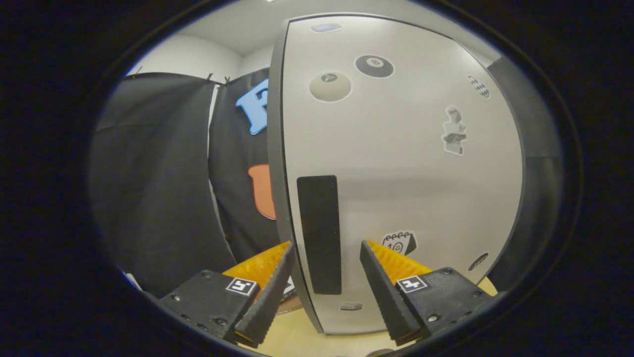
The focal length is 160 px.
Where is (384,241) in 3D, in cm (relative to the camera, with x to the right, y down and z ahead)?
(5.7, 5.9, 13.2)

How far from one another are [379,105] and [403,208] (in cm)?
11.1

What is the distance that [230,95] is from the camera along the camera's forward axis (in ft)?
2.477

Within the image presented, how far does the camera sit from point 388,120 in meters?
0.130

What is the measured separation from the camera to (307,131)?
0.474 feet

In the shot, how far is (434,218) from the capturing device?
13.1 cm

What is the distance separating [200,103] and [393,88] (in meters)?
1.078

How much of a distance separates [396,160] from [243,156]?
0.784 m

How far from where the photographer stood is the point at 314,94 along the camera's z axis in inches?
5.44

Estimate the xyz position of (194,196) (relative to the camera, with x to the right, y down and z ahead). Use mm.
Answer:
(-675, 71, 666)

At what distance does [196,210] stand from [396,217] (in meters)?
0.917

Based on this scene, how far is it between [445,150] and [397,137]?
0.054m

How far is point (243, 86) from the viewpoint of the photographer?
0.738m

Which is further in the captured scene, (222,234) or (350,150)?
(222,234)

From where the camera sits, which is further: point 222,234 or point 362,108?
point 222,234

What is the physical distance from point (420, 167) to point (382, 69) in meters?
0.127

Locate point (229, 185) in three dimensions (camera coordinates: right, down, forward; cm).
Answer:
(-49.2, 0.2, 76.5)

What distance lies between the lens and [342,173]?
0.466 feet

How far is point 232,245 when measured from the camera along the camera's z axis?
79.7 cm

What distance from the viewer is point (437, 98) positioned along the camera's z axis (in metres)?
0.113

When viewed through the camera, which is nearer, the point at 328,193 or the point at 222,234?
the point at 328,193
